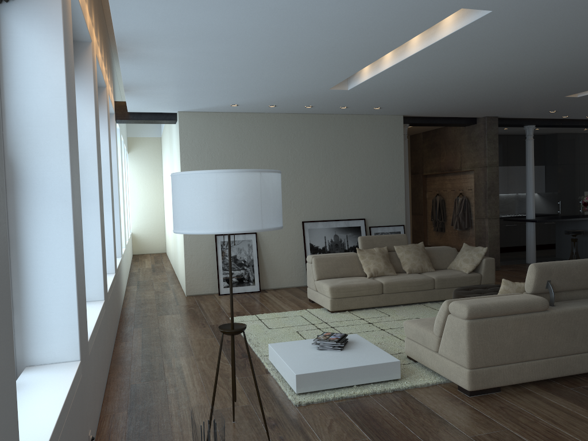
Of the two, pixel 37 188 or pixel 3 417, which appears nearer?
pixel 3 417

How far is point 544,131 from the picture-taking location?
1274 cm

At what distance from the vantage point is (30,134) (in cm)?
276

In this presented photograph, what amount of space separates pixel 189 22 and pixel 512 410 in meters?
3.83

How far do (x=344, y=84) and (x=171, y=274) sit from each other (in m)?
5.99

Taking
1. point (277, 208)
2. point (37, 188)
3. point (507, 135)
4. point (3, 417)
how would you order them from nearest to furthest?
point (3, 417)
point (37, 188)
point (277, 208)
point (507, 135)

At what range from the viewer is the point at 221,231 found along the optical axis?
2.93 metres

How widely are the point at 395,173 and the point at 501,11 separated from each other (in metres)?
5.26

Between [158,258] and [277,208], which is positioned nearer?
[277,208]

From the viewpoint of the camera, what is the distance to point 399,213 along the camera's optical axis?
9.36m

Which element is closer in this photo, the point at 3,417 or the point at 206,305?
the point at 3,417

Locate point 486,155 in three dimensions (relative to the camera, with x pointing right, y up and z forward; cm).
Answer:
(373, 125, 985)

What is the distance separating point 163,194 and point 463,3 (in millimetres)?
12655

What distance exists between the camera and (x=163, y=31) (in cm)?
432

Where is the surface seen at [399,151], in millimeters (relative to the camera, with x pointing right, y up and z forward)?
(1939, 1266, 9319)

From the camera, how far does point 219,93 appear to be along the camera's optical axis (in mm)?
6931

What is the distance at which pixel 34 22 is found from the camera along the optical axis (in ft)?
9.00

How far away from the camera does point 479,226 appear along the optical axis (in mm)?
10160

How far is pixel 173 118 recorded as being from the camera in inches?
332

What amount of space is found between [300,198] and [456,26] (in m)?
4.66

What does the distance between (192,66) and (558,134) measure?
10972 millimetres

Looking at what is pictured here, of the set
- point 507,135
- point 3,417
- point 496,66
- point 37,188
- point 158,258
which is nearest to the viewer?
point 3,417

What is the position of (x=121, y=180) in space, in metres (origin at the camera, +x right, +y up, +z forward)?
(-3.36, 0.79, 9.92)
